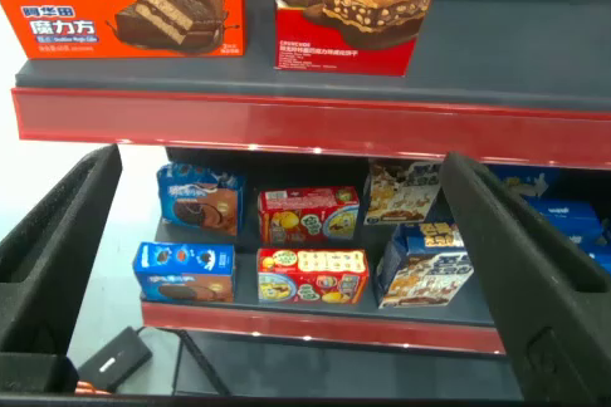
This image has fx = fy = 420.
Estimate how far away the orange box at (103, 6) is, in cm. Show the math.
True size ≈ 17.3 cm
Edge pixels: (3, 6), (243, 6)
Size in pixels = 243 − 3 = 240 px
Distance from the camera = focal length × true size / size in pixels = 420 × 17.3 / 240 = 30.3 cm
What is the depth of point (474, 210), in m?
0.11
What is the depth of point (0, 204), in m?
1.28
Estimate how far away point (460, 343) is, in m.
0.60
